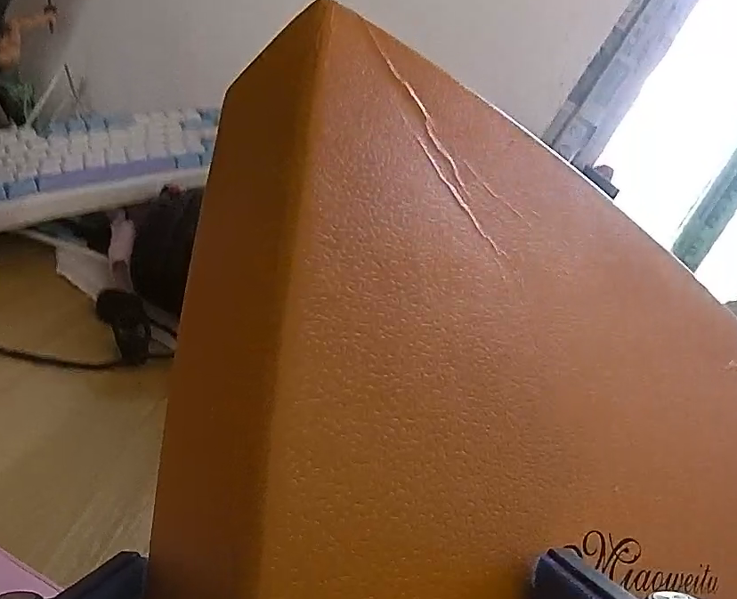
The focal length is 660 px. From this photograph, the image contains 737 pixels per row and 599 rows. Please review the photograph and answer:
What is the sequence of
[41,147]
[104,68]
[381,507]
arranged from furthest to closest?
[104,68] → [41,147] → [381,507]

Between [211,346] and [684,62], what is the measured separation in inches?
30.42

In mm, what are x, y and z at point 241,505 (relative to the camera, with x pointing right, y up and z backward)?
(-20, -33, -101)

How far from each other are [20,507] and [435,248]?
0.208 meters

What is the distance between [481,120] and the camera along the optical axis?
16.3cm

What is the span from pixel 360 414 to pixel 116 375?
0.286 metres

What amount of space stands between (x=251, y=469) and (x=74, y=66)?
827 millimetres

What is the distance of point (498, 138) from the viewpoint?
0.165 metres

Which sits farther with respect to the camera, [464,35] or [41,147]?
[464,35]

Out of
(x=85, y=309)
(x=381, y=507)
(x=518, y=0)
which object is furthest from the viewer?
(x=518, y=0)

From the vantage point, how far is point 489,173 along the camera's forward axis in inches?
6.20

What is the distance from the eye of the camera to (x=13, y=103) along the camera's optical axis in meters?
0.550

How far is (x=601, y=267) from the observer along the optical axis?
178mm

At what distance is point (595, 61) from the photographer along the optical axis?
0.690 metres

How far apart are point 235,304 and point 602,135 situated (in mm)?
691

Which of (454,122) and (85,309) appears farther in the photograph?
(85,309)

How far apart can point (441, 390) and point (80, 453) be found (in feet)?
0.744

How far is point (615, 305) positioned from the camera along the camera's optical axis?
17.7 centimetres

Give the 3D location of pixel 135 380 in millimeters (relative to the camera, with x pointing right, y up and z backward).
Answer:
(-135, -45, -368)

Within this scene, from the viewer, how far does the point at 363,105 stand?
137 mm

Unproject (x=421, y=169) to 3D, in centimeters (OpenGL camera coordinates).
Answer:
(1.1, 2.8, -14.3)

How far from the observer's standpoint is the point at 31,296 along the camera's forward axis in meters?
0.385

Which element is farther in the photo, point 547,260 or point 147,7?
point 147,7
